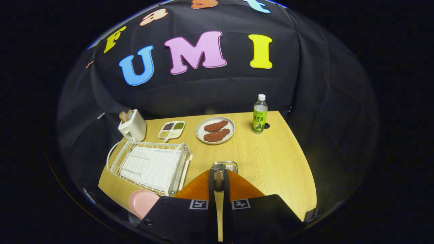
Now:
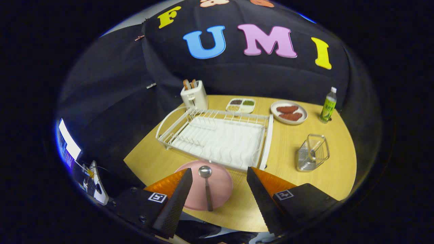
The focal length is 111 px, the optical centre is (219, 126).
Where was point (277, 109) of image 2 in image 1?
[204, 128]
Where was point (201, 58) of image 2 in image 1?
[135, 85]
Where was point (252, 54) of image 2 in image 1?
[178, 73]
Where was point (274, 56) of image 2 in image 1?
[202, 69]
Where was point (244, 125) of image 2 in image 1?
[168, 152]
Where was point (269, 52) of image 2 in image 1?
[195, 66]
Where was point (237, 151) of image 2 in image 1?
[163, 178]
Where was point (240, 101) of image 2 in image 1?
[172, 125]
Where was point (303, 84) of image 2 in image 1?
[237, 94]
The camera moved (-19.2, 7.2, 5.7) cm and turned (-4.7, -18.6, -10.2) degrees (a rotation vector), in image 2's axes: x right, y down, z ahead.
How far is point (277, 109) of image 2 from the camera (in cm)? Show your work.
Same point in image 1: (204, 128)
Lens distortion: too large to triangulate
Estimated depth ≈ 52.8 cm
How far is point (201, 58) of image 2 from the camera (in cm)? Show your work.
Same point in image 1: (135, 85)
Lens distortion: too large to triangulate
Estimated depth ≈ 63.1 cm
